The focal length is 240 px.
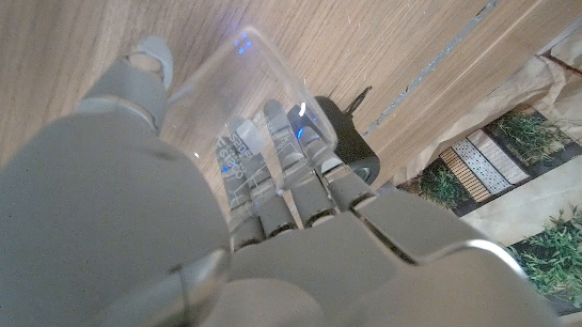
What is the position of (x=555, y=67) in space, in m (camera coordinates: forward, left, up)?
(0.477, -0.489, 0.162)

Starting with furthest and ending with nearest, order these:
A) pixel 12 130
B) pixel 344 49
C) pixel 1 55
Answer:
pixel 344 49
pixel 12 130
pixel 1 55

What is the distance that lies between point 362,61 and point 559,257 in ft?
1.530

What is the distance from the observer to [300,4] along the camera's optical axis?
0.203 meters

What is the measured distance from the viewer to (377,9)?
243mm

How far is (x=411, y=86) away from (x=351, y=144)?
189 mm

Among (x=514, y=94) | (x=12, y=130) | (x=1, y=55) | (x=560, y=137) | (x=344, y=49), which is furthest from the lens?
(x=514, y=94)

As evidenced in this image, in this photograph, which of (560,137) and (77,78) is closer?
(77,78)

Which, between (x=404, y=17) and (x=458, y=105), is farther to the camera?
(x=458, y=105)

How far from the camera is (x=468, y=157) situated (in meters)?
0.524

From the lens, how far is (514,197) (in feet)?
1.526

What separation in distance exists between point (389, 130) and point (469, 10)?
7.05 inches

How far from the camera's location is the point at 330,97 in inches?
11.84

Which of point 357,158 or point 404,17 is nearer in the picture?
point 357,158

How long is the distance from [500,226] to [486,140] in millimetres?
157

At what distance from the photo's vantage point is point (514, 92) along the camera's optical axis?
507mm

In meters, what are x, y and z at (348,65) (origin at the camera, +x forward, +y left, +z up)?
(0.277, -0.064, 0.101)

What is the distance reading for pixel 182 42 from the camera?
0.179 metres

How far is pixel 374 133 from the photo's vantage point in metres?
0.415

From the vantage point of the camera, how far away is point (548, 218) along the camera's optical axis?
436 millimetres

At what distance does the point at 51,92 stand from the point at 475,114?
680 millimetres

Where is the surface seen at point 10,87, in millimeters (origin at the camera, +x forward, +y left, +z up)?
(148, 184, 46)

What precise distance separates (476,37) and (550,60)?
0.855 feet
